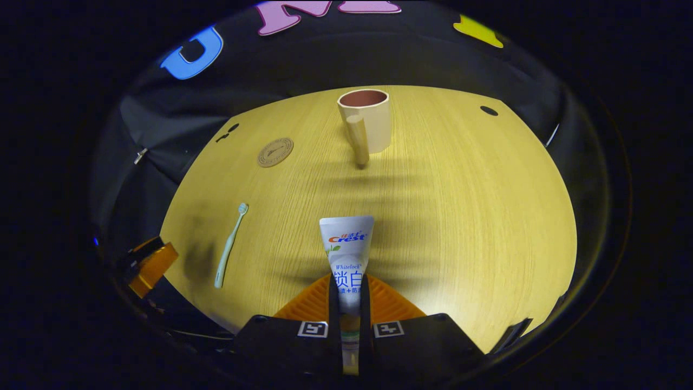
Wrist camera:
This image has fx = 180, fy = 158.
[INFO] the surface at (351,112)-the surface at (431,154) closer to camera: the surface at (351,112)
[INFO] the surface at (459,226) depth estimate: 18.5 cm
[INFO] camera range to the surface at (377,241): 20.2 cm
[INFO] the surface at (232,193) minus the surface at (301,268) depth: 10.8 cm
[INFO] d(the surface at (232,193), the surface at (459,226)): 41.0 cm
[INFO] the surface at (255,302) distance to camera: 18.5 cm
